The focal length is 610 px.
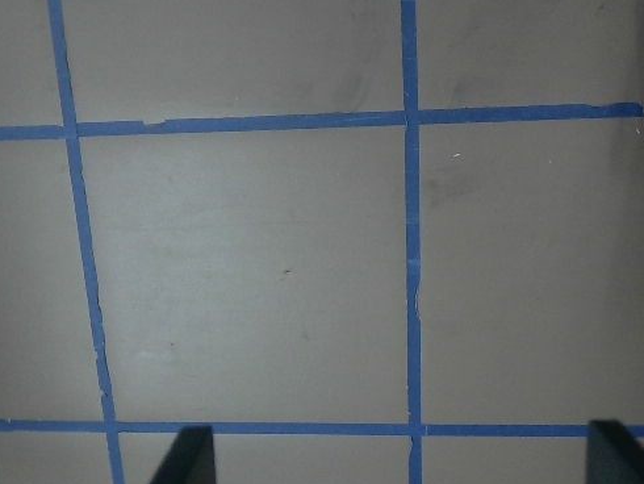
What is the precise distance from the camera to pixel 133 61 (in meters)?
0.426

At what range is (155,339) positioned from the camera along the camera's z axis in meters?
0.486

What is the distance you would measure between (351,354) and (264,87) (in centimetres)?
20.8

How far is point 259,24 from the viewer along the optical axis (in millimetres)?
408

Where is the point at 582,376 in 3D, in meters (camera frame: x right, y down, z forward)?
(0.194, 0.100, 0.447)

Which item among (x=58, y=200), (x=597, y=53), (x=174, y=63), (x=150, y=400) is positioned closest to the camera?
(x=597, y=53)

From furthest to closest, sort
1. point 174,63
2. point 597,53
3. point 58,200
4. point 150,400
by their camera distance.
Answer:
1. point 150,400
2. point 58,200
3. point 174,63
4. point 597,53

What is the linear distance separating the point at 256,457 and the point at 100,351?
15.0 centimetres

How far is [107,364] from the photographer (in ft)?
1.632

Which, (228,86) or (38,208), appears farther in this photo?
(38,208)

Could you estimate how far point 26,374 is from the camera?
1.673 ft

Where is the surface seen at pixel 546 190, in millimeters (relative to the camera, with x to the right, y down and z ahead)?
(155, -36, 412)

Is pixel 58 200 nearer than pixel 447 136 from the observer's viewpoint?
No

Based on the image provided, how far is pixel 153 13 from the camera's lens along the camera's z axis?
1.362 feet

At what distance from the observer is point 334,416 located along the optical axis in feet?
1.586

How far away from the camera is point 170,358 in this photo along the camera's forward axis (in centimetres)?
48.8

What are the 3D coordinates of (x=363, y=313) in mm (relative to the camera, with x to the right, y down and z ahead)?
(31, 53, 456)

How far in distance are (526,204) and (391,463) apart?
0.757 ft

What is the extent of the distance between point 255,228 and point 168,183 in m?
0.071

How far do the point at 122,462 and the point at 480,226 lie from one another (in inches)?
13.76

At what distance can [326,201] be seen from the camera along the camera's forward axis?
436mm

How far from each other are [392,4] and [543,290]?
8.90 inches

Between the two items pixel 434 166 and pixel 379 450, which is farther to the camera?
pixel 379 450
